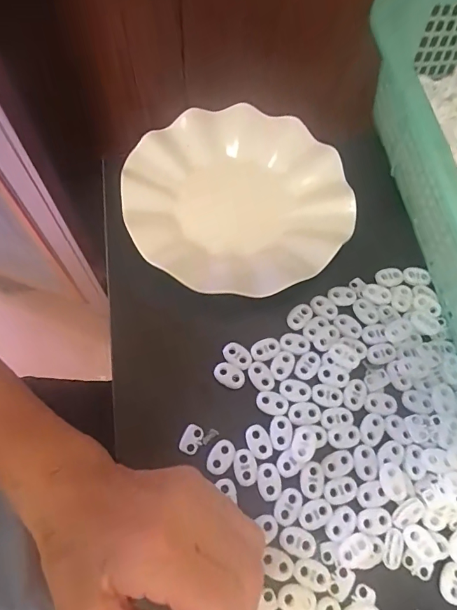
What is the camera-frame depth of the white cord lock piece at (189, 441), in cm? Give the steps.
Edge pixels: (199, 426), (185, 454)
Real span across the line of sight ≈ 2.1 cm
Apparent span = √((199 - 185)² + (454 - 426)²) = 31 px
Focal length ≈ 410 px
Depth = focal length × real span / apparent span = 410 × 2.1 / 31 = 27.8 cm
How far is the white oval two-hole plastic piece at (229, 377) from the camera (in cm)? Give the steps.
Edge pixels: (214, 368), (244, 383)
Real span across the line of sight ≈ 2.4 cm
Apparent span = √((244 - 214)² + (383 - 368)²) = 34 px
Depth = focal length × real span / apparent span = 410 × 2.4 / 34 = 28.9 cm
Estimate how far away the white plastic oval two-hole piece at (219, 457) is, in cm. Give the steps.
Edge pixels: (229, 441), (212, 474)
Real span across the line of sight ≈ 2.5 cm
Apparent span = √((229 - 212)² + (474 - 441)²) = 37 px
Depth = focal length × real span / apparent span = 410 × 2.5 / 37 = 27.7 cm
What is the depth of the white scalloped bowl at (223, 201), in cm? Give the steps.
Edge pixels: (121, 200), (356, 201)
Real span across the line of sight ≈ 20.0 cm
Apparent span = √((356 - 121)² + (201 - 200)²) = 235 px
Depth = focal length × real span / apparent span = 410 × 20.0 / 235 = 34.9 cm
